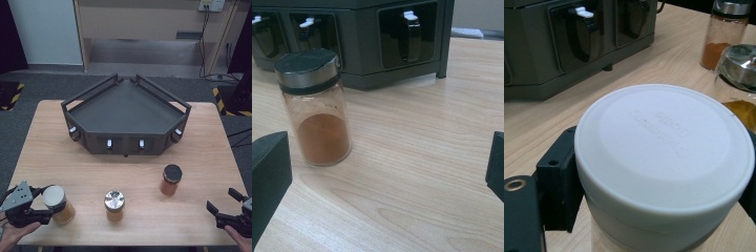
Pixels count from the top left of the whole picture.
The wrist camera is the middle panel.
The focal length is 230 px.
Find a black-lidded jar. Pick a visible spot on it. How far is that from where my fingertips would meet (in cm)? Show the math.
Where the fingertips would meet: pixel (386, 139), depth ≈ 11.2 cm
Black-lidded jar: pixel (315, 110), depth ≈ 20.2 cm
Ahead = object depth - fingertip depth = 20.2 - 11.2 = 9.0 cm
Right of the fingertips ≈ -5.5 cm
Down from the fingertips ≈ -2.0 cm
Straight-line distance = √(ahead² + right² + down²) = √(9.0² + (-5.5)² + (-2.0)²) = 10.7 cm
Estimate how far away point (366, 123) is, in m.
0.295
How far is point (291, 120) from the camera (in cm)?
21.5
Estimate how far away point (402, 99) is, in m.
0.335
